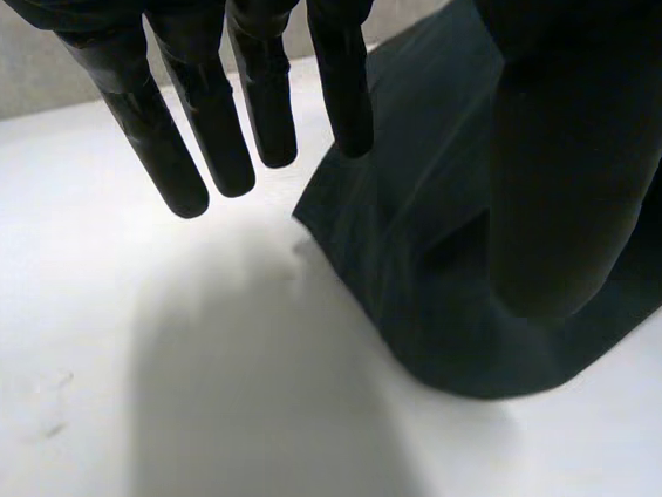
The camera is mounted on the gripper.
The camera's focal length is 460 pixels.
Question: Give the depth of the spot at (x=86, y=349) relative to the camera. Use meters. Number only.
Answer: 0.186

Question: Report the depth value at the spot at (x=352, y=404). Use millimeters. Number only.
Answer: 149

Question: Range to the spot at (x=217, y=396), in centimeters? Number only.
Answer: 15.7

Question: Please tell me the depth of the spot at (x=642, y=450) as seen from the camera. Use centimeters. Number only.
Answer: 12.9

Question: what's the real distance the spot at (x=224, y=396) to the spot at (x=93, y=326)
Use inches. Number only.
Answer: 3.2

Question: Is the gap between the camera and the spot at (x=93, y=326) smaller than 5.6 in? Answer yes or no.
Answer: No

